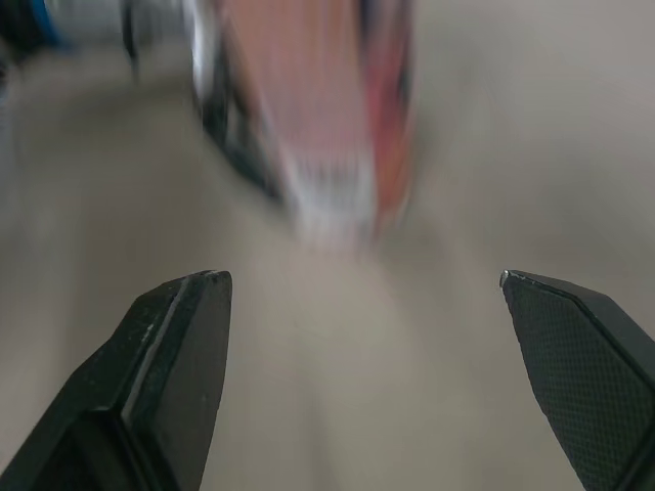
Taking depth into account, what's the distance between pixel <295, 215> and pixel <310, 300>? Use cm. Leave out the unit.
4.3

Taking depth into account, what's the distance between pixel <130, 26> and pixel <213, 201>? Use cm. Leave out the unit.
16.1

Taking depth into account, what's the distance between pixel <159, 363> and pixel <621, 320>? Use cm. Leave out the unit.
7.7

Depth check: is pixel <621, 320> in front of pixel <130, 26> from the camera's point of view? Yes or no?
yes

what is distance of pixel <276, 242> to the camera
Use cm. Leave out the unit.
19.8

